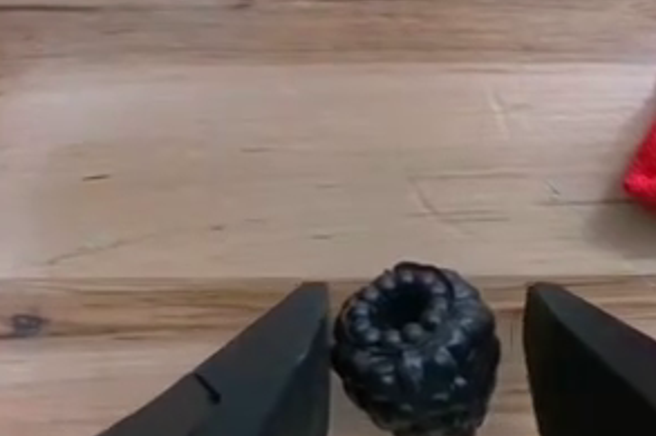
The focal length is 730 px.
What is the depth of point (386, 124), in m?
0.107
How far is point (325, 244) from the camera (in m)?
0.111
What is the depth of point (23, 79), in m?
0.106
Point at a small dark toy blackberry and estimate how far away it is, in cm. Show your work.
Pixel: (415, 354)
Opposite edges: (359, 290), (484, 415)
Size in the image = sqrt((484 - 359)^2 + (415 - 290)^2) = 177 px
True size ≈ 2.5 cm
Depth = focal length * true size / size in the image = 730 * 2.5 / 177 = 10.3 cm
